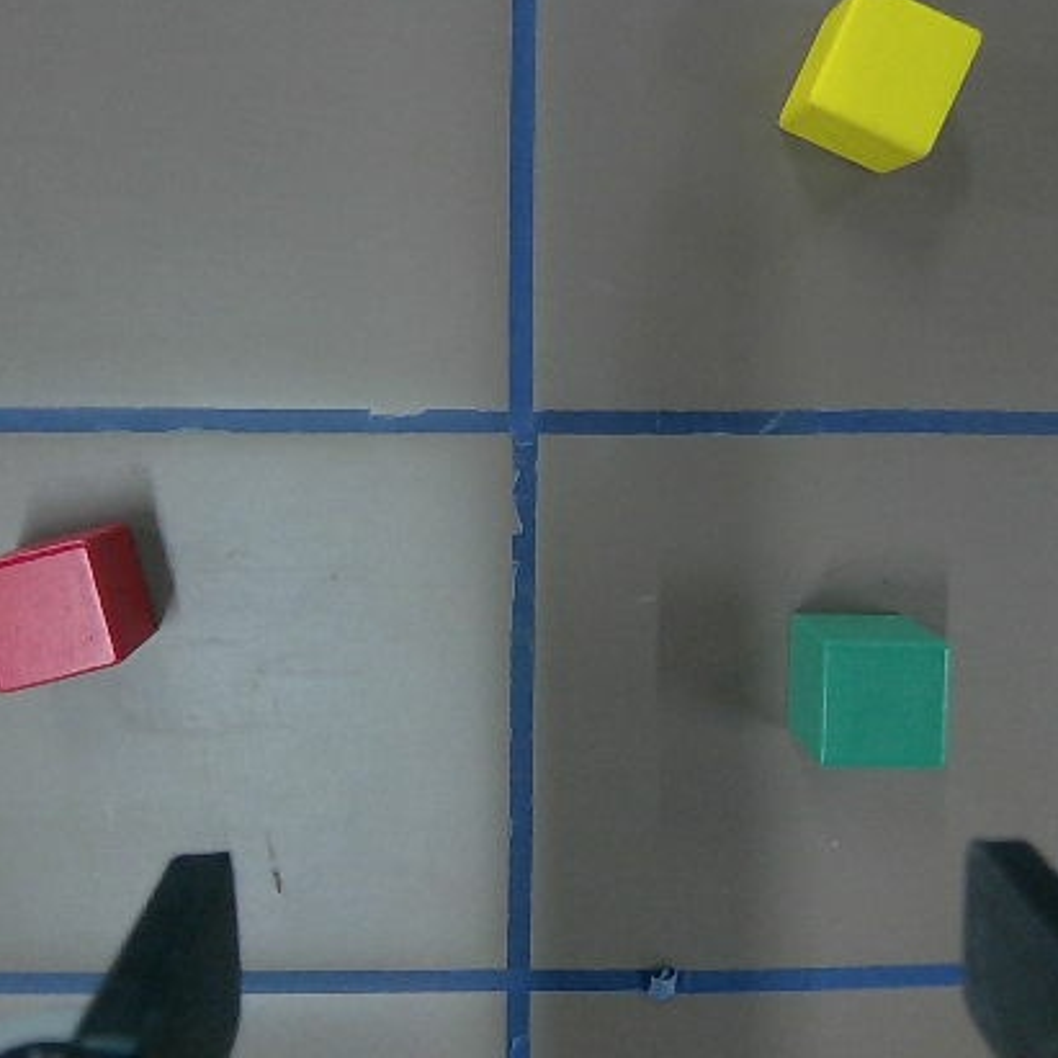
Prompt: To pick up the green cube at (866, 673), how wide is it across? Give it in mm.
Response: 60

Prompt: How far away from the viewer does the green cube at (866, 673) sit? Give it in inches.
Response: 17.8

